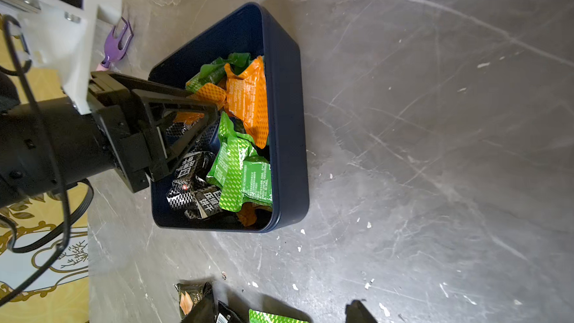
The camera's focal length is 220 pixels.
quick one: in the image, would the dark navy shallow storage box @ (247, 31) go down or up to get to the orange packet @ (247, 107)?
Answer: down
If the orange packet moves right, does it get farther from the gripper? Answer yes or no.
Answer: no
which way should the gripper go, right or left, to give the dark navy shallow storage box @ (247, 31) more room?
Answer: right
